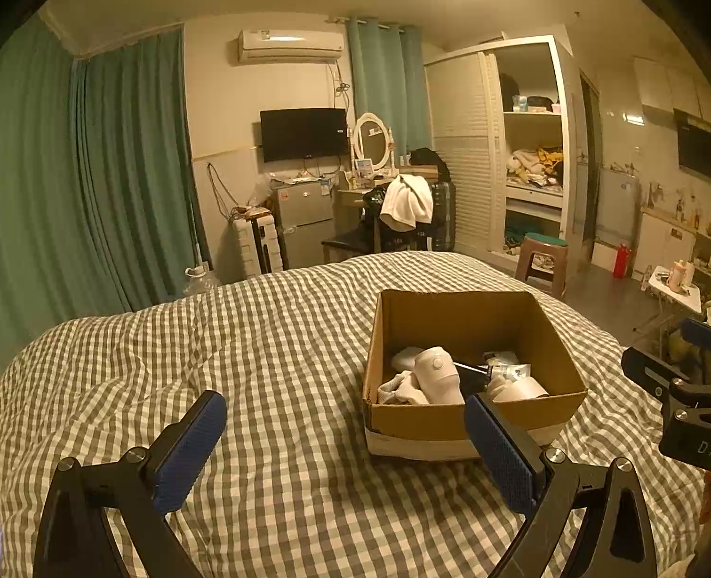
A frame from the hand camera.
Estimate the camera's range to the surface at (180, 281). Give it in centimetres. 205.0
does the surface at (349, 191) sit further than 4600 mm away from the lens Nope
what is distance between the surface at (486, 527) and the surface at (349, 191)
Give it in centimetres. 233.2
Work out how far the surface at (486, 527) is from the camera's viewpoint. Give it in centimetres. 18.4
